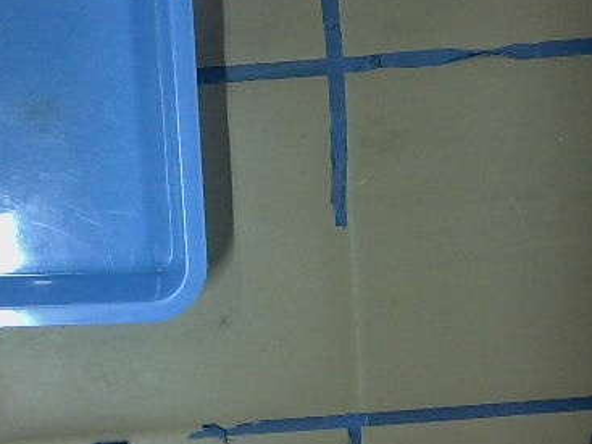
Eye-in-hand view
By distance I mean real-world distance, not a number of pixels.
* **d(point column 473, row 412, point column 541, row 409):** 5 centimetres.
* **viewer distance to point column 157, row 391:** 51 centimetres.
* **shallower of point column 576, row 12 and point column 541, row 409:** Point column 576, row 12.
* **point column 473, row 412 camera range:** 52 centimetres.
* **measured distance point column 531, row 338 to point column 576, row 12:** 21 centimetres.
* **true distance point column 233, row 78 to point column 310, row 192:** 9 centimetres.
* **point column 310, row 192 distance from lens:** 47 centimetres.
* **point column 233, row 78 camera depth:** 45 centimetres.
